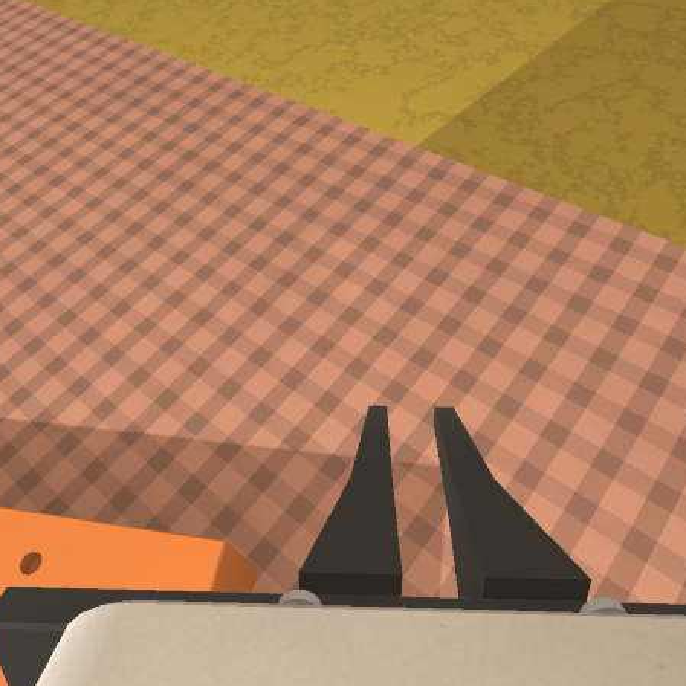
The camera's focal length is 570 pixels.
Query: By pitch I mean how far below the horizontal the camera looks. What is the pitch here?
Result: 56 degrees.
